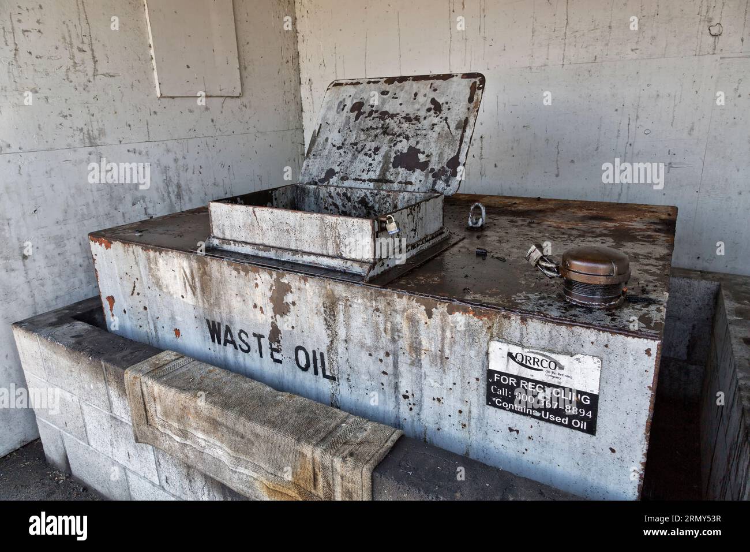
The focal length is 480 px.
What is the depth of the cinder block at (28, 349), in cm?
236.7
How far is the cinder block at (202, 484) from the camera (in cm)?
195.3
